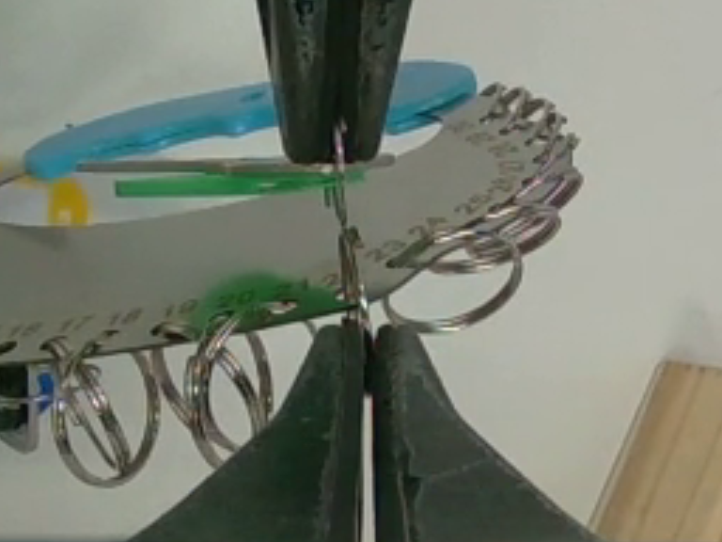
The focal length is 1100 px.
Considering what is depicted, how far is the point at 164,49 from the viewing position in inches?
12.37

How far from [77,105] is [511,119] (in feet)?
0.484

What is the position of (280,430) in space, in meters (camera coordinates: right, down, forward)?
(-0.008, 0.015, 0.105)

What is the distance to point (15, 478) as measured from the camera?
295 millimetres

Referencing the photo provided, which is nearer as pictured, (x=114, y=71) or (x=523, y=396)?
(x=114, y=71)

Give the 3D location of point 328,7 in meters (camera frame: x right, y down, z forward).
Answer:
(-0.004, -0.030, 0.124)

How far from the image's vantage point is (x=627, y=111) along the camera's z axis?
480 millimetres

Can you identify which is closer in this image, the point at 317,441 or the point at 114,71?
the point at 317,441

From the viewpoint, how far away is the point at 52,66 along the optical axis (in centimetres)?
29.1

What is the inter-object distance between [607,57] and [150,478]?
26.6 centimetres

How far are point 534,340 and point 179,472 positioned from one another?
172 millimetres

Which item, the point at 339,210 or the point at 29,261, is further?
the point at 29,261

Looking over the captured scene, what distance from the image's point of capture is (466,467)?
3.75 inches

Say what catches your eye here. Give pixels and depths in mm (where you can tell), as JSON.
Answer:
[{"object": "grey curved numbered plate", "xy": [136, 280], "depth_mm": 183}, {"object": "light-blue tag", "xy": [246, 119]}]

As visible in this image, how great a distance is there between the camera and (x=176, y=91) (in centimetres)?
31.8

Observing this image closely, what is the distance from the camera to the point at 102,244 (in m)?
0.205

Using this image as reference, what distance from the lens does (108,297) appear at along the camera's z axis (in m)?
0.181

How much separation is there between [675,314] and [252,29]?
0.278 metres
